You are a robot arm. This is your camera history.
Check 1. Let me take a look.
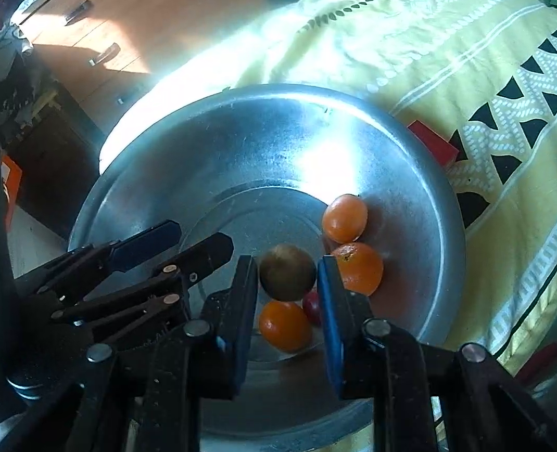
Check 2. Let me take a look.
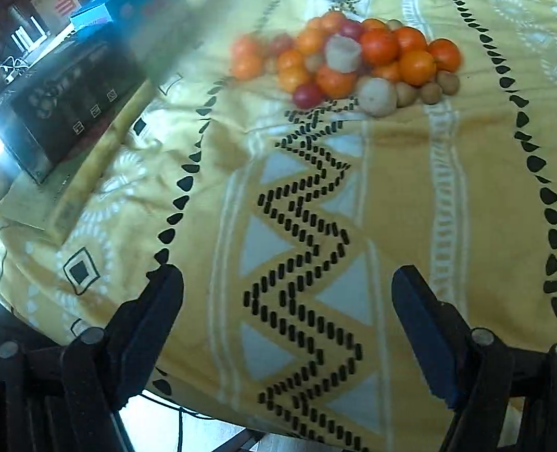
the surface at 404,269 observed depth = 104 millimeters
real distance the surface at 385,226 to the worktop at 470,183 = 82 millimeters
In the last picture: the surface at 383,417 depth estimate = 161 millimeters
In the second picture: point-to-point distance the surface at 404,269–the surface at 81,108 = 365 millimeters
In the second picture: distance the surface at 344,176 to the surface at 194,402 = 207 millimeters
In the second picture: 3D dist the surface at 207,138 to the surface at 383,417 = 282 millimeters
